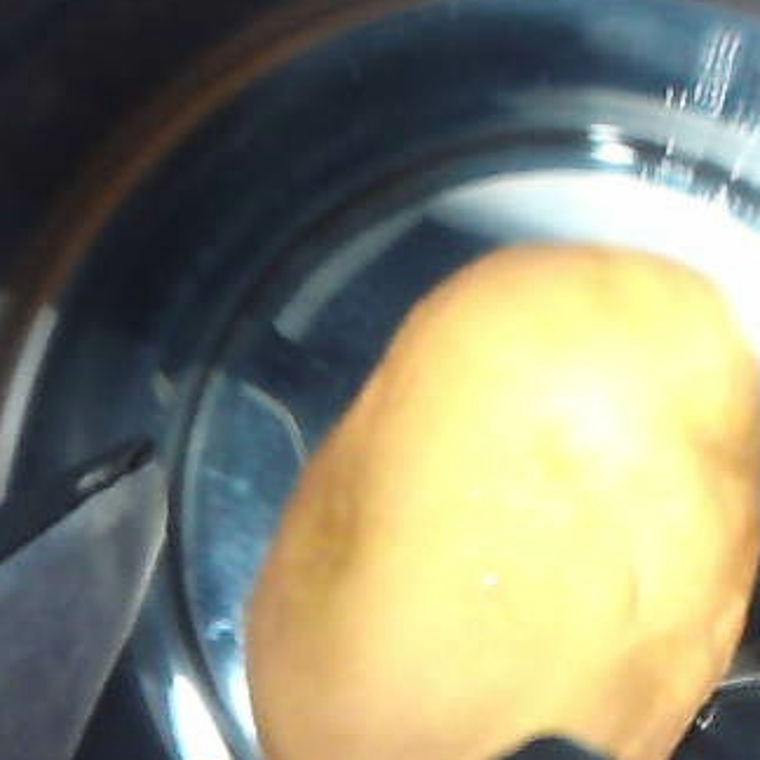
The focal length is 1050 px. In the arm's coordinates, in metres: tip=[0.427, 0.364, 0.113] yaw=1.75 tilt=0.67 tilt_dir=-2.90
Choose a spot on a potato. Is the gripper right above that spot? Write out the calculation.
Potato: pixel (517, 524)
Where the gripper would land: (533, 466)
Offset right in the picture ≈ -0.001 m
Offset up in the picture ≈ -0.008 m
Picture right, in the arm's axes = (cos(yaw), sin(yaw)) = (cos(1.75), sin(1.75)) = (-0.178, 0.984)
Picture up, in the arm's axes = (-sin(yaw), cos(yaw)) = (-0.984, -0.178)
Move = offset right * picture right + offset up * picture up = -0.001 * (-0.178, 0.984) + (-0.008) * (-0.984, -0.178) = (0.008, 0.000) m
New position = tip + move = (0.427, 0.364) + (0.008, 0.000) = (0.435, 0.364) m
Distance to move = sqrt(0.008^2 + 0.000^2) = 0.008 m
Lined up (within 0.02 m)? 0.008 < 0.02, so yes
